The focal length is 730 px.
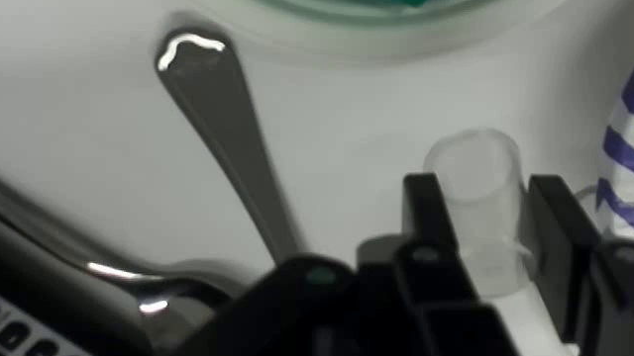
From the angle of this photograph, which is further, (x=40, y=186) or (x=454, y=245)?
(x=40, y=186)

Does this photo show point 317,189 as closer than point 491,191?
No

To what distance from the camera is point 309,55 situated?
0.642 feet

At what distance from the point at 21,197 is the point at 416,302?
0.475 feet

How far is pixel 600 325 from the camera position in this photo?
0.119 metres

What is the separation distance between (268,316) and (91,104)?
4.48 inches

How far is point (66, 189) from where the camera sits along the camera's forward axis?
21.4 cm

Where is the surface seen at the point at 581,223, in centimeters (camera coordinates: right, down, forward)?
(5.1, 0.9, 14.0)

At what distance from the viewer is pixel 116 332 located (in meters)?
0.225

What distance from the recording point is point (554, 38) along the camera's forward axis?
0.195 m

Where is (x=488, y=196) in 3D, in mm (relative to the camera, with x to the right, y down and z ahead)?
(38, 4, 159)

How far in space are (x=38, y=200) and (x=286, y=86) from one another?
0.264 feet

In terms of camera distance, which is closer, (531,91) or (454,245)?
(454,245)

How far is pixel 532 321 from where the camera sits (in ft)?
0.809

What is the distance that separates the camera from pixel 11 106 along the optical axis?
20.1 centimetres

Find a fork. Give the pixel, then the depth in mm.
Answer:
(233, 145), 206 mm

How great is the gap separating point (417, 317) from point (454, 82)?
111 millimetres

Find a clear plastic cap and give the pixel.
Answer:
(487, 221)

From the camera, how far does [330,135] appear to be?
208mm
